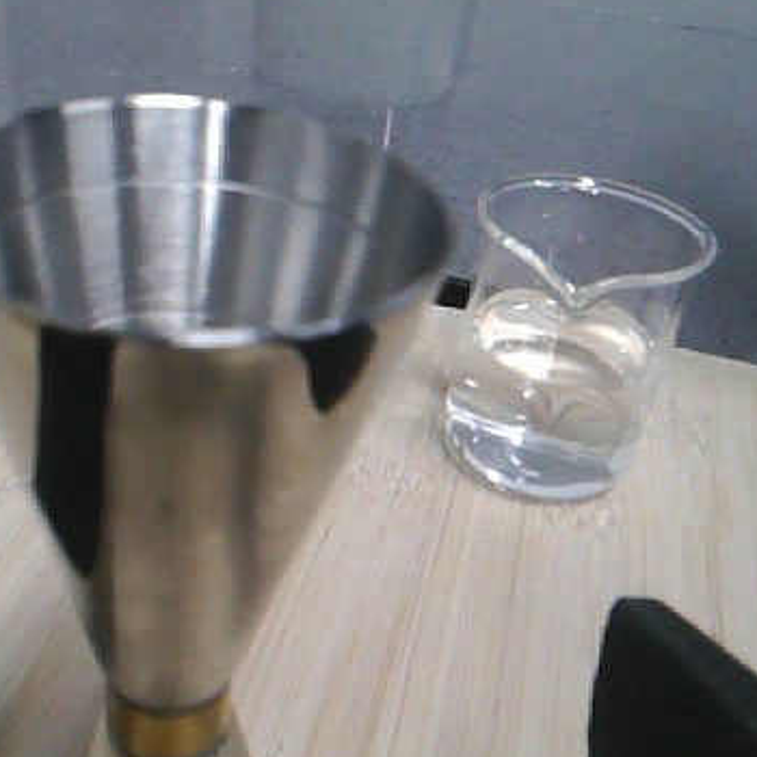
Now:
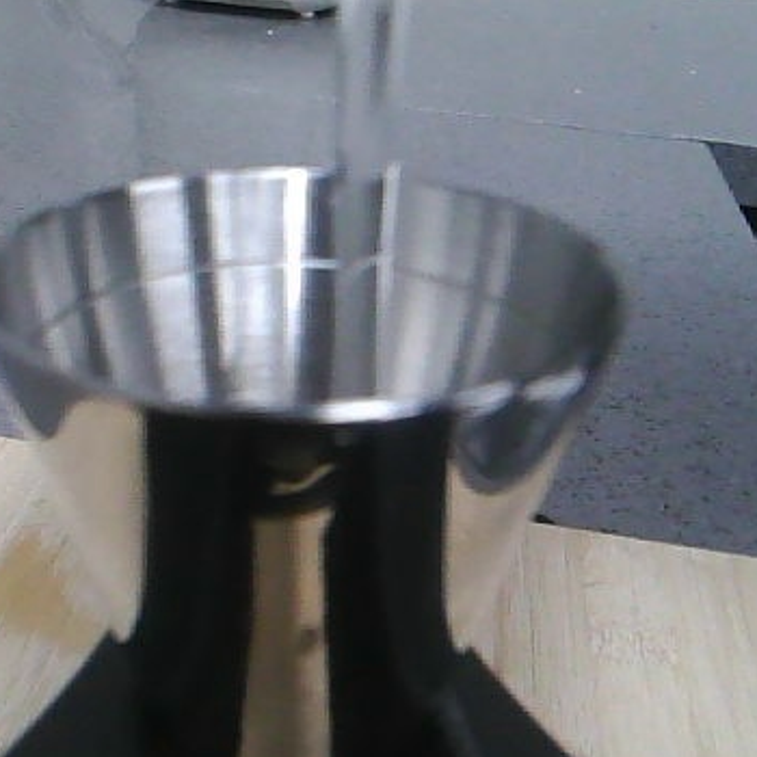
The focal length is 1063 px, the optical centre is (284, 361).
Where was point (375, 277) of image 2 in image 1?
moved
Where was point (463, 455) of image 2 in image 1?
on the gripper
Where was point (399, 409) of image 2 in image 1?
moved
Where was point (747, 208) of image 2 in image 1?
out of view
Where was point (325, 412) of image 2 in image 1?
moved
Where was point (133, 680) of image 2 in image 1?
on the gripper
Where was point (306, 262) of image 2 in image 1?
moved
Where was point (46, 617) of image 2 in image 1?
hidden
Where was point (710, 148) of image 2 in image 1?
out of view
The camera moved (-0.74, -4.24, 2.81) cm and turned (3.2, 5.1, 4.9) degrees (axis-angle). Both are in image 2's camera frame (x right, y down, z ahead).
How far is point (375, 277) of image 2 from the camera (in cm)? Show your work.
Match in image 1: it moved, so can't triangulate
Depth ≈ 10.0 cm
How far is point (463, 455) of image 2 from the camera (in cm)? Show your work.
Match in image 1: it moves with the camera, so can't triangulate
Depth ≈ 6.6 cm
